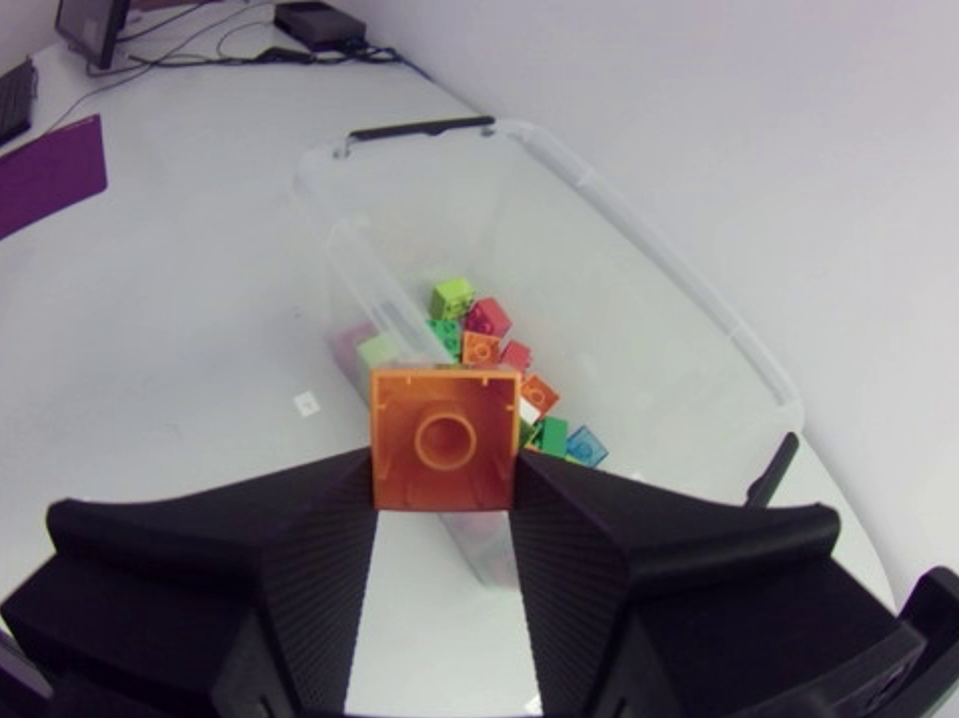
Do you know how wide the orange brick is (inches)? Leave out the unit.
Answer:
1.2
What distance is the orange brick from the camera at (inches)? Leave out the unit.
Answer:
3.7
